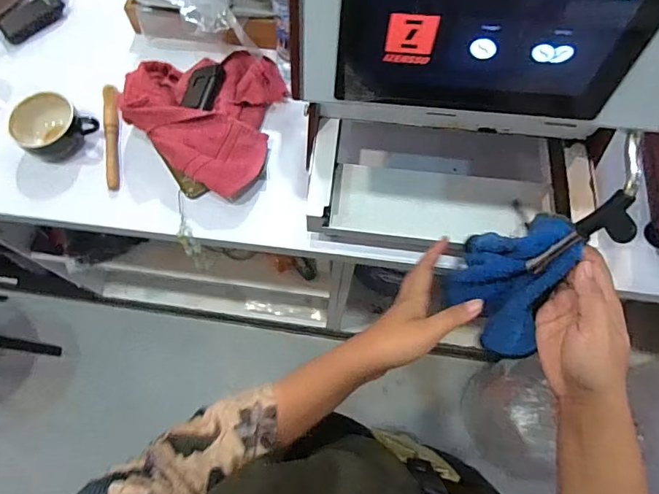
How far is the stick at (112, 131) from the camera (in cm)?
69.9
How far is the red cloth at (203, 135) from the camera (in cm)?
66.5
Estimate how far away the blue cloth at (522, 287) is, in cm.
48.3
